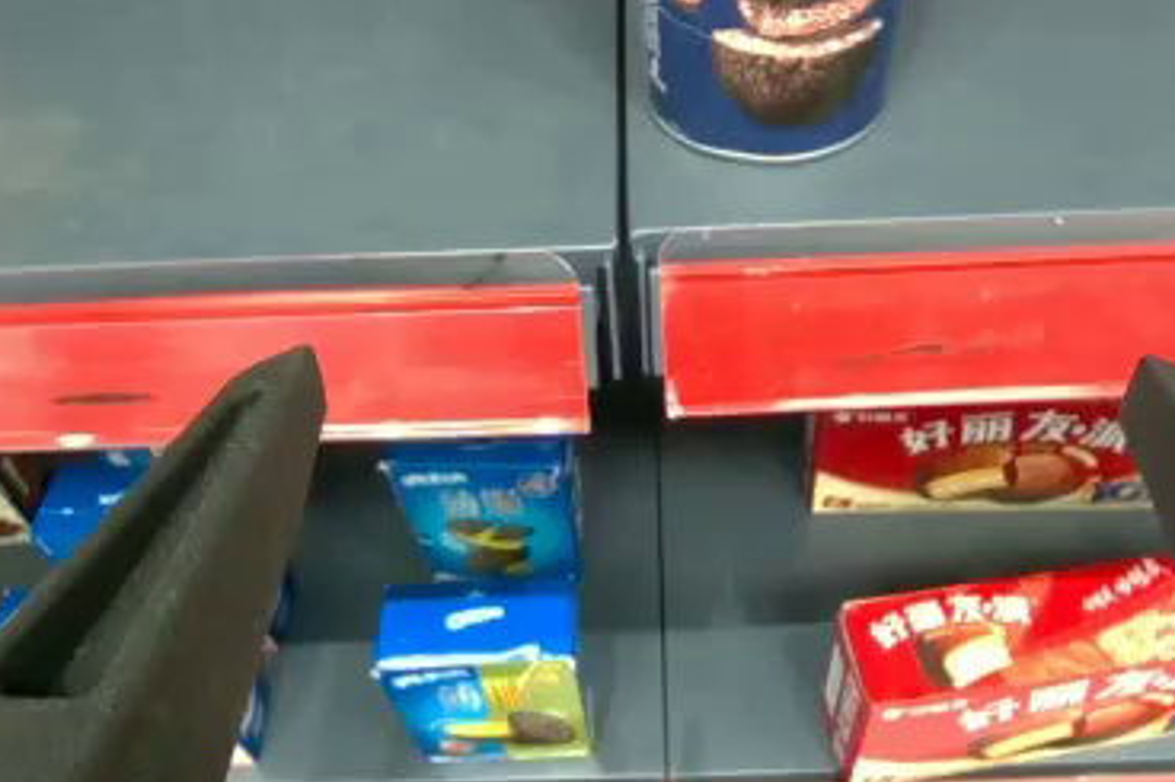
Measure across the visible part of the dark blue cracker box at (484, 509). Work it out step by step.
True span ≈ 9.6 cm
Endpoints: (408, 512), (580, 506)
Span in pixels = √((580 − 408)² + (512 − 506)²) = 172 px
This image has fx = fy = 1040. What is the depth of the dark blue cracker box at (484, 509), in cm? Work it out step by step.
Distance = focal length × true span / span in pixels = 1040 × 9.6 / 172 = 58.0 cm
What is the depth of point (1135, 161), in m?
0.283
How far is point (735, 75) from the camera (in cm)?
27.3
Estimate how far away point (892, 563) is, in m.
0.661
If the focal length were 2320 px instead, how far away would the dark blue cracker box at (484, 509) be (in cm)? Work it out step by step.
Distance = focal length × true span / span in pixels = 2320 × 9.6 / 172 = 129.5 cm
